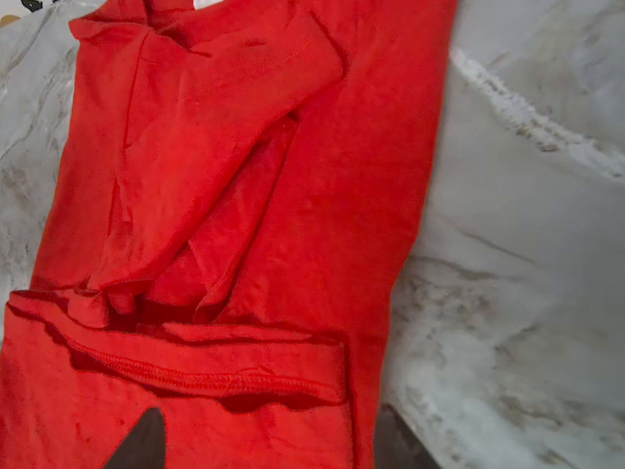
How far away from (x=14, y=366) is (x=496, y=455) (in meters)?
0.282

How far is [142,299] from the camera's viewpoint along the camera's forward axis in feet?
0.747

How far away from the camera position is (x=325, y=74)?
200mm

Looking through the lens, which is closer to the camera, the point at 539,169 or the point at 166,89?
the point at 539,169

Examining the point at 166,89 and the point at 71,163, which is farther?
the point at 71,163

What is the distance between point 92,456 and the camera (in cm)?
21.0

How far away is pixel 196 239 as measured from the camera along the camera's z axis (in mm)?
215

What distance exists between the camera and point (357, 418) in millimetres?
155

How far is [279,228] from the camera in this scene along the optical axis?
198 mm

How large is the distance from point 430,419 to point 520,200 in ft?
0.290

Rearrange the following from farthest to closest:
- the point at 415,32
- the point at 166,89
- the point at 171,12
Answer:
the point at 171,12 > the point at 166,89 > the point at 415,32

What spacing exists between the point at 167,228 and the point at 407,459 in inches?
6.50

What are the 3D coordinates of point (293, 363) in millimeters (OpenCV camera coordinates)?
(-9, 49, 163)

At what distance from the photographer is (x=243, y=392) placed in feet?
0.577

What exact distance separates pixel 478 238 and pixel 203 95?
0.157 meters

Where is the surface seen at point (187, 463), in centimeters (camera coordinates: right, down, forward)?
(-6.1, 10.3, 18.7)

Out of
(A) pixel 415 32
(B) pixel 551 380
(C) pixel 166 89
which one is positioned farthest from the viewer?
(C) pixel 166 89

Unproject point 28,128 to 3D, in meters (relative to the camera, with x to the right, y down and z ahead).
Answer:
(-0.265, -0.092, 0.326)

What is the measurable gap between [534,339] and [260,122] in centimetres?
14.5

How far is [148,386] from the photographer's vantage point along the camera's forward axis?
197 millimetres

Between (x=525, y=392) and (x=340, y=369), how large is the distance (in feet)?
0.214

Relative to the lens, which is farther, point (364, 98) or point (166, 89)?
point (166, 89)

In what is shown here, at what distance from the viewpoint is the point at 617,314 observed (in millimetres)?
147
